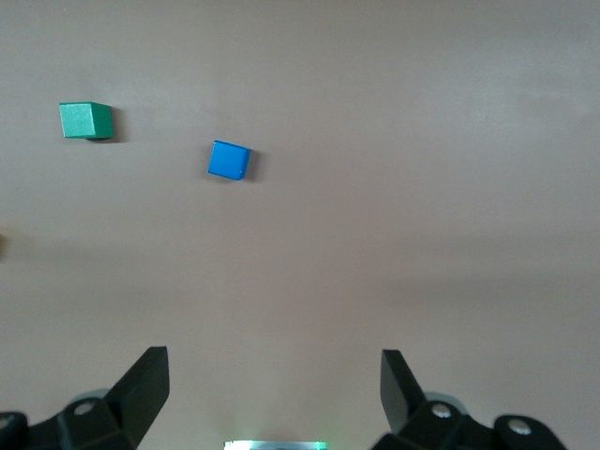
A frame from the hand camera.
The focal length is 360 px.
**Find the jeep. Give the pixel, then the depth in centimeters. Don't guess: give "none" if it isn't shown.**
none

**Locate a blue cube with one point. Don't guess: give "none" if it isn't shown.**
(230, 159)

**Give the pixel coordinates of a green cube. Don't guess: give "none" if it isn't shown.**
(85, 121)

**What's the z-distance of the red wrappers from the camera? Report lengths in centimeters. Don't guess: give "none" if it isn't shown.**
none

